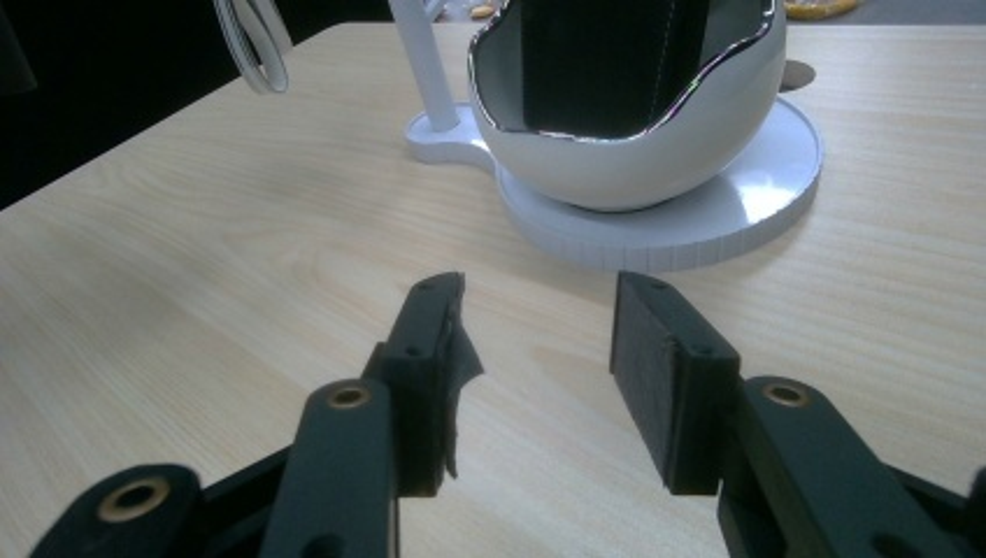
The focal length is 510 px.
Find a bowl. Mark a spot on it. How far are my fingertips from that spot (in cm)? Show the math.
Where the fingertips would meet: at (531, 308), depth ≈ 11.2 cm
Bowl: at (610, 140), depth ≈ 19.3 cm
Ahead = object depth - fingertip depth = 19.3 - 11.2 = 8.1 cm
Right of the fingertips ≈ 3.6 cm
Down from the fingertips ≈ -5.9 cm
Distance = √(ahead² + right² + down²) = √(8.1² + 3.6² + (-5.9)²) = 10.6 cm
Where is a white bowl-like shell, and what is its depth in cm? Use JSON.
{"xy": [596, 173], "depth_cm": 20.4}
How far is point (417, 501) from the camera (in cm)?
18.2
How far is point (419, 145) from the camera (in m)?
0.338
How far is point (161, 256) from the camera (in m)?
0.337
